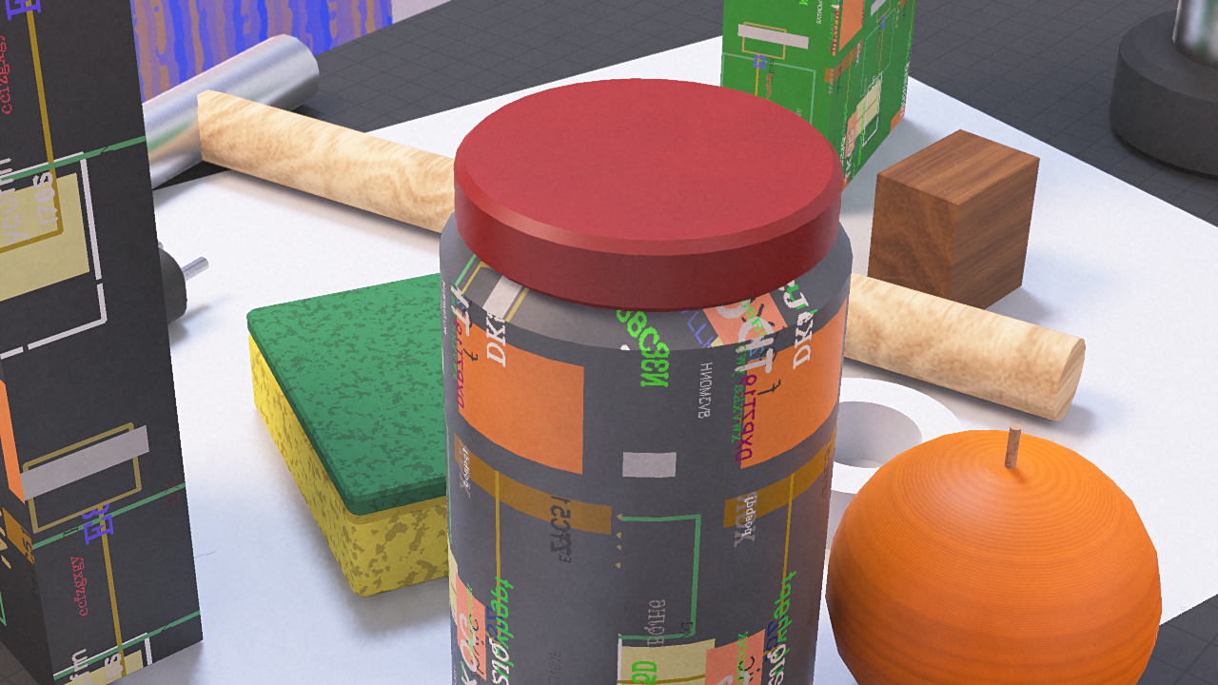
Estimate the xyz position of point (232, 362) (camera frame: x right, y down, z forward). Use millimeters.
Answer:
(-112, 6, 589)

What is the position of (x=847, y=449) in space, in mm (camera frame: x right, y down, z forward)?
(66, 30, 550)

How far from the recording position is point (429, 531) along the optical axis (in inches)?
19.33

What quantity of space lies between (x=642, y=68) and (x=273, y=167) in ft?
0.57

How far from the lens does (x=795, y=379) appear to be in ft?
1.24

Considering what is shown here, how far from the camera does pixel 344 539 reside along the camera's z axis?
0.49 meters

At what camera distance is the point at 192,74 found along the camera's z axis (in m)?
1.88

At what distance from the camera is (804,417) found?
1.267ft

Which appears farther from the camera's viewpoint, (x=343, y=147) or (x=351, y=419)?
(x=343, y=147)

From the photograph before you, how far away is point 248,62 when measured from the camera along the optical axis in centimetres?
71.3

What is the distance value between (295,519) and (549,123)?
0.559ft

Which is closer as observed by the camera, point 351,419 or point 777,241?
point 777,241

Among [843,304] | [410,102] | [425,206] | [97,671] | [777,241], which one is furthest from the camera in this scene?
[410,102]

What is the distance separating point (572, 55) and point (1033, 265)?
0.23 metres

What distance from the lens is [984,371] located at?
1.847 feet

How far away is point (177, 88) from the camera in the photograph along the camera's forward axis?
692 millimetres

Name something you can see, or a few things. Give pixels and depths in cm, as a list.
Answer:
- jar (640,386): 36.6 cm

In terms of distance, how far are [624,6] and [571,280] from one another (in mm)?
494
